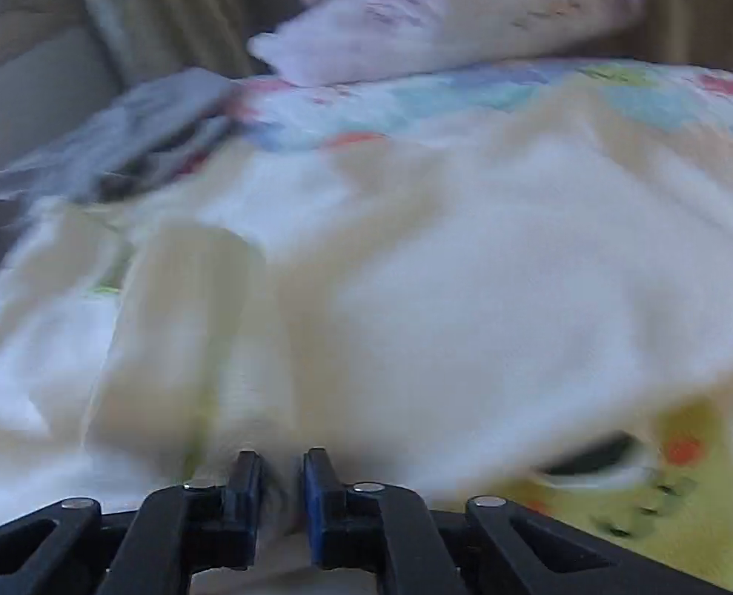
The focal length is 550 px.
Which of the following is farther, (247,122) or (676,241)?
(247,122)

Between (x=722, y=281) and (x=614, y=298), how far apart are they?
4.7 cm

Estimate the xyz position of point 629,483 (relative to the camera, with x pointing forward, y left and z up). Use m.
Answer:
(0.139, -0.077, -0.050)

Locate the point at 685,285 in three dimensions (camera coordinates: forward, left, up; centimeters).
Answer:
(18.0, -11.8, 0.6)

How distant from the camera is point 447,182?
10.53 inches

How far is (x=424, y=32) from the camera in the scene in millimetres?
429

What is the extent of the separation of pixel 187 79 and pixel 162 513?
0.596 m

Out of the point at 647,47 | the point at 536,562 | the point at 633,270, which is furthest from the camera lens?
the point at 647,47

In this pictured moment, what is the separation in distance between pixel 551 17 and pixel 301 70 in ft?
0.788

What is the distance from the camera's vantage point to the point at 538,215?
0.235 metres

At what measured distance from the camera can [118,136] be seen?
1.547ft

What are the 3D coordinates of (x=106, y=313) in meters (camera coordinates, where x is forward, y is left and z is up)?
(0.270, 0.137, -0.007)

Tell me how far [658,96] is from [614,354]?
0.838 ft

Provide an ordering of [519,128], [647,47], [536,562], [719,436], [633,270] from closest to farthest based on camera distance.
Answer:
[536,562] → [719,436] → [633,270] → [519,128] → [647,47]

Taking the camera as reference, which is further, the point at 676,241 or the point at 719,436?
the point at 676,241

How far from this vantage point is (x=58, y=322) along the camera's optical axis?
0.279m

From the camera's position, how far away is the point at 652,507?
132mm

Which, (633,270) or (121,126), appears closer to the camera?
(633,270)

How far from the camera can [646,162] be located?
0.270 meters

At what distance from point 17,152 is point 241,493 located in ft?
3.587

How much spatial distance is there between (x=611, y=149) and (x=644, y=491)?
0.178 metres

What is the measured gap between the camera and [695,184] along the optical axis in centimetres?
24.6

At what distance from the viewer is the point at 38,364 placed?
0.824ft
